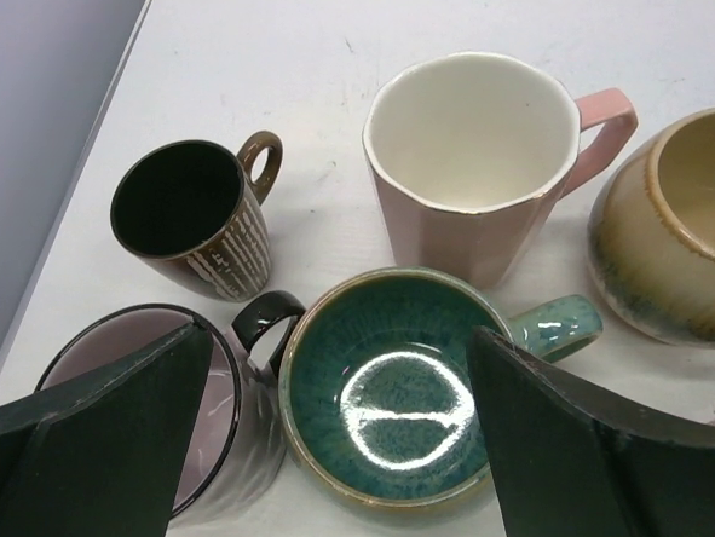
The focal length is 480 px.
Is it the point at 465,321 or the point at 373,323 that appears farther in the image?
the point at 373,323

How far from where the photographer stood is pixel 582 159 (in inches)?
9.13

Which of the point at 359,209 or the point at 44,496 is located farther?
the point at 359,209

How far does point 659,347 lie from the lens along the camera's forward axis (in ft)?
0.816

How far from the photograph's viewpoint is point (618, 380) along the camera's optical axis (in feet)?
0.800

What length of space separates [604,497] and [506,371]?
4.5 cm

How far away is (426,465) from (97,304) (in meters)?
0.226

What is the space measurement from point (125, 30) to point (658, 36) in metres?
0.470

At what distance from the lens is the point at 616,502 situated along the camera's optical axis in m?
0.064

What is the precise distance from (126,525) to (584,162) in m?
0.233

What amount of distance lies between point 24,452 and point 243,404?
11.6cm

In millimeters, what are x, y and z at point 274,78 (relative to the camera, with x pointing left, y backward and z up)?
(66, -377, 150)

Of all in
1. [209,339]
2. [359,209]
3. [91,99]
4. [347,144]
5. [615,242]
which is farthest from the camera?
[91,99]

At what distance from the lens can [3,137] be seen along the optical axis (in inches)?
13.60

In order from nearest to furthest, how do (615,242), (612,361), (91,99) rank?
(615,242), (612,361), (91,99)

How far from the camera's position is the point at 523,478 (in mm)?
99

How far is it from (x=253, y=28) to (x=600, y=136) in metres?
0.309

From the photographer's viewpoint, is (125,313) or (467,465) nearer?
(125,313)

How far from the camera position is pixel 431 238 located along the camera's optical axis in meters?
0.196

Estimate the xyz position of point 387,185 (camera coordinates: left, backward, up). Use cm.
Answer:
(-1.2, -18.3, 3.2)

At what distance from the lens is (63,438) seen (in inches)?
2.95

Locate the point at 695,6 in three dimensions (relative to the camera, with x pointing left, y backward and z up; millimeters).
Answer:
(-249, -355, 193)

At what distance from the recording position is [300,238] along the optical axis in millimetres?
306
